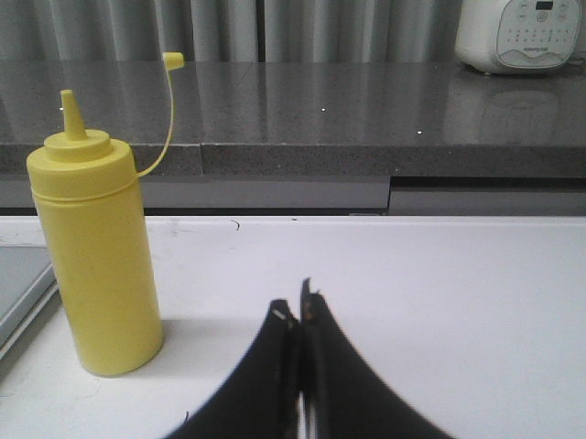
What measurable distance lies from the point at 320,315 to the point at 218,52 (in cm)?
111.5

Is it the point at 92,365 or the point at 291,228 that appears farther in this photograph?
the point at 291,228

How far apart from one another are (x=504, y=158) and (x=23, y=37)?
111.1cm

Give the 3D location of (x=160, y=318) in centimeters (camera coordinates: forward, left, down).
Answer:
(36.2, 10.4, 8.8)

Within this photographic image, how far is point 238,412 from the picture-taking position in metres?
0.067

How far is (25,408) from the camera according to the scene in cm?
30.9

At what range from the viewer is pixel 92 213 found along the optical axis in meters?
0.278

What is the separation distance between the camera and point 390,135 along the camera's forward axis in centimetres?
55.3

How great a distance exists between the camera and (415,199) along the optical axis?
0.568 meters

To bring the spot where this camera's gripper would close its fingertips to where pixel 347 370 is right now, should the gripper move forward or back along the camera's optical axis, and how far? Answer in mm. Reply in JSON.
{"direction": "back", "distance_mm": 38}

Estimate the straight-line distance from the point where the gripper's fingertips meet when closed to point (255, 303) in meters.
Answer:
0.306

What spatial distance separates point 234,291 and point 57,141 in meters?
0.214

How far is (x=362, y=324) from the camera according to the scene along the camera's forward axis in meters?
0.389

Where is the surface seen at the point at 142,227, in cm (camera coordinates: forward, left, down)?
(31.4, 10.3, 1.3)

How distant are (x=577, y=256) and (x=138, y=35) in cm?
101.4

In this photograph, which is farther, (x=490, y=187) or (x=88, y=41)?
(x=88, y=41)

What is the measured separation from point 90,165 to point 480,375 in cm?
30.8

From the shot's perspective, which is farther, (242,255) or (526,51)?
(526,51)

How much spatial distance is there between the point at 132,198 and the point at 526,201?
479 mm

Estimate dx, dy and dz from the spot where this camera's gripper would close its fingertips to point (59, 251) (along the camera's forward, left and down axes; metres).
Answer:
(0.172, 0.149, -0.005)

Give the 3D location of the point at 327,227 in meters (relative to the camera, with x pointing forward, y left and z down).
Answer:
(0.547, -0.045, 0.022)

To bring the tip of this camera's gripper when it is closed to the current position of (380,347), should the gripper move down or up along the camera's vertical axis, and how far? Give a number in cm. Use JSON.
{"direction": "down", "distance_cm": 7.9}

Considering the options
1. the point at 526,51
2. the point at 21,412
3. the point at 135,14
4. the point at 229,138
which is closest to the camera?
the point at 21,412

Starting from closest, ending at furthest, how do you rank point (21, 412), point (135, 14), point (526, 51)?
point (21, 412) → point (526, 51) → point (135, 14)

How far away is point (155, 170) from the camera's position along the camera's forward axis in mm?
534

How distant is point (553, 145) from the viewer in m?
0.518

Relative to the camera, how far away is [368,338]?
0.373 meters
